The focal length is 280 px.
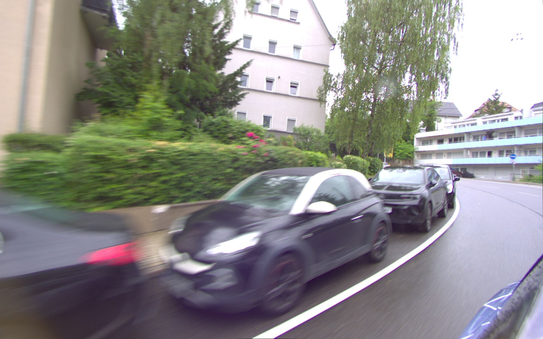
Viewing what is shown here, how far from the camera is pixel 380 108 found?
19.3 metres

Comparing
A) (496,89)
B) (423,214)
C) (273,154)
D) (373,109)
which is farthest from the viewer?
(496,89)

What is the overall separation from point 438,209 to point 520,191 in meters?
15.2

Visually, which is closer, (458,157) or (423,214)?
(423,214)

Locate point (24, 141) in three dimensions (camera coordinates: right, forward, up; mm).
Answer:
(-5529, 6367, 528)

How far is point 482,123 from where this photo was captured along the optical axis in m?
47.4

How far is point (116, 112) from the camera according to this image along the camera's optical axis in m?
10.8

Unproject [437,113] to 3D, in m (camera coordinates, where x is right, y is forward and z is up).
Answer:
(38.95, 64.59, 11.62)

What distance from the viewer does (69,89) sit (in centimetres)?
1128

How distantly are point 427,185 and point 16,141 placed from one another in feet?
31.5

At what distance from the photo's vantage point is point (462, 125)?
2294 inches

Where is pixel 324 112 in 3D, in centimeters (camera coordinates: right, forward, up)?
(471, 2341, 435)

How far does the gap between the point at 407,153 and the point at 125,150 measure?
61593mm

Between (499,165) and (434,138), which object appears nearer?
(499,165)

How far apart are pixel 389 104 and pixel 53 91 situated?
57.0ft

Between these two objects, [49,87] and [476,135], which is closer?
[49,87]

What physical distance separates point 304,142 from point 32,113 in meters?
14.1

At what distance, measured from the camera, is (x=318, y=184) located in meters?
3.60

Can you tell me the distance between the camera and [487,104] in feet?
213

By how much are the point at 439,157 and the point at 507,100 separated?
82.6 feet

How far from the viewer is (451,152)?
5385 cm

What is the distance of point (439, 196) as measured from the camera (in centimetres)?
743

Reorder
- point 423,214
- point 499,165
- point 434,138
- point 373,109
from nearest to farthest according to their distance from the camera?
point 423,214
point 373,109
point 499,165
point 434,138
